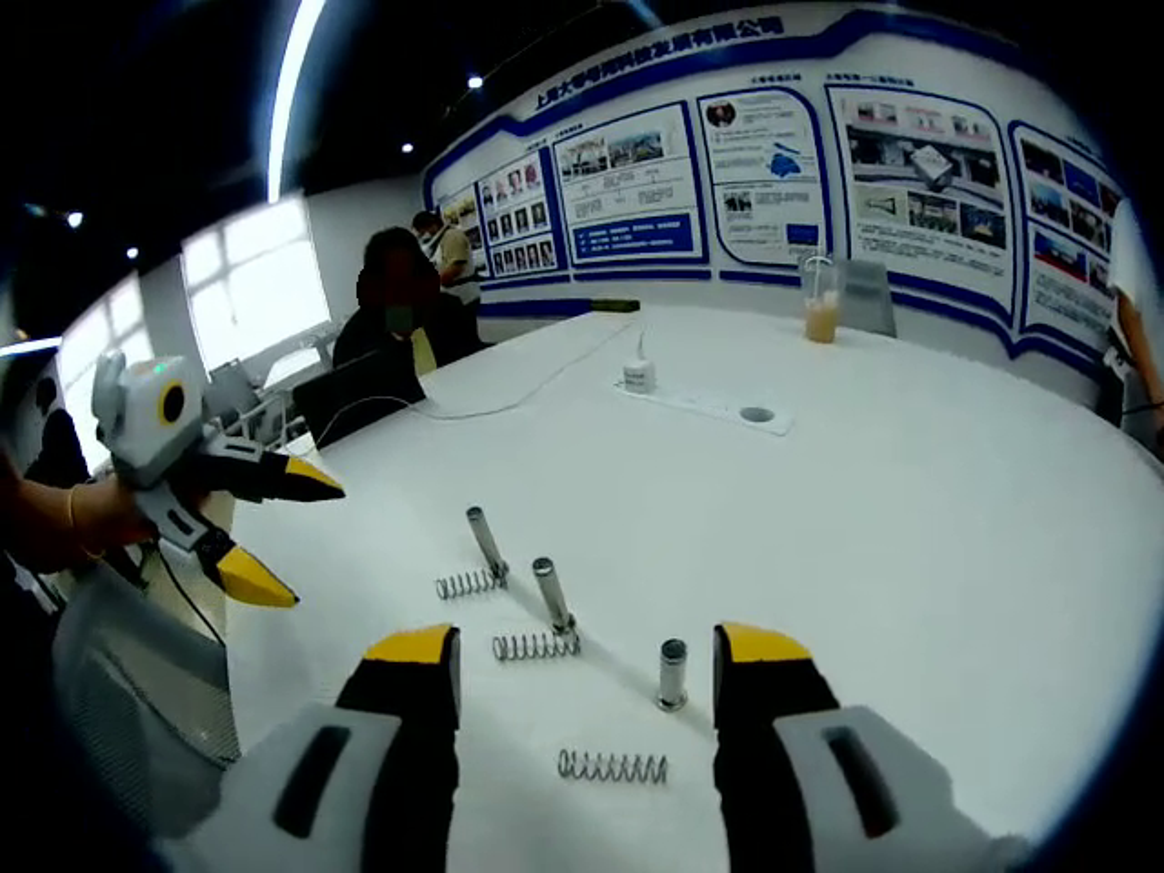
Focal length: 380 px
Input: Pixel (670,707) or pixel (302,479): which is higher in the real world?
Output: pixel (302,479)
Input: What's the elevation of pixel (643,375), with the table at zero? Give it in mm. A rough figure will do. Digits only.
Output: 30
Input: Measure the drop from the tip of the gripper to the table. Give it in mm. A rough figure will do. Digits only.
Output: 89
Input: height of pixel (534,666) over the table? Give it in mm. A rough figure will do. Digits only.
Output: 0
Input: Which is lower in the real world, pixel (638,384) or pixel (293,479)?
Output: pixel (638,384)
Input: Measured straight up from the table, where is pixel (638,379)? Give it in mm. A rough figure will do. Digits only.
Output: 24
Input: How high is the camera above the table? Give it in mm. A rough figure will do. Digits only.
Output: 205
